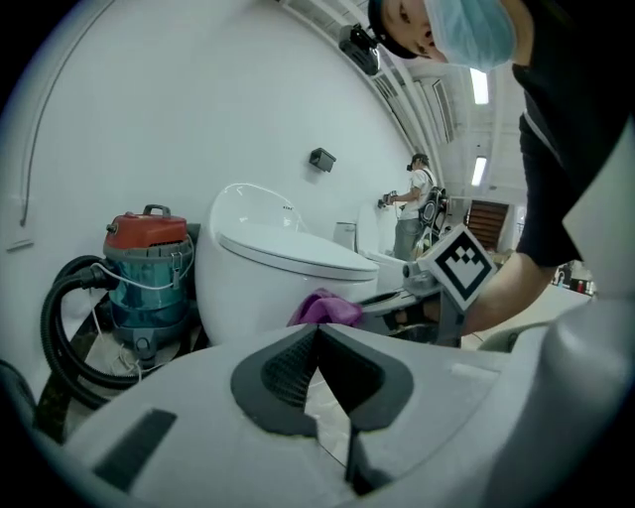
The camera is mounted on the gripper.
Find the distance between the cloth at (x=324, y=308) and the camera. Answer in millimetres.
around 146 mm
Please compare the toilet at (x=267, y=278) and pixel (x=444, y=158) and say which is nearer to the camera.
the toilet at (x=267, y=278)
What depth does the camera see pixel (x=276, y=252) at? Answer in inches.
around 7.9 in
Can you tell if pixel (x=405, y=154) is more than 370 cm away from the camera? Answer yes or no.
no
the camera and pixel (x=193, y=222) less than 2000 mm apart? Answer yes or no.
yes
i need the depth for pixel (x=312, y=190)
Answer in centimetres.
around 111.4 cm
